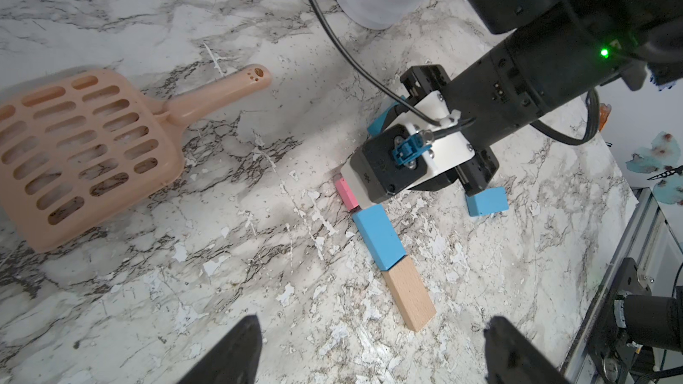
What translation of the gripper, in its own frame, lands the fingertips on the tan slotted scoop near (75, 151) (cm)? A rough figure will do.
19 centimeters left, 1 centimeter up, 10 centimeters forward
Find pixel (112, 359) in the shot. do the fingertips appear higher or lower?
higher
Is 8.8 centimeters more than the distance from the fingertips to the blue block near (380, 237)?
nope
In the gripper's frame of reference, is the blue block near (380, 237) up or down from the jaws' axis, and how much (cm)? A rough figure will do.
9 centimeters down
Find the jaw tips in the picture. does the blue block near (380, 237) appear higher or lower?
higher
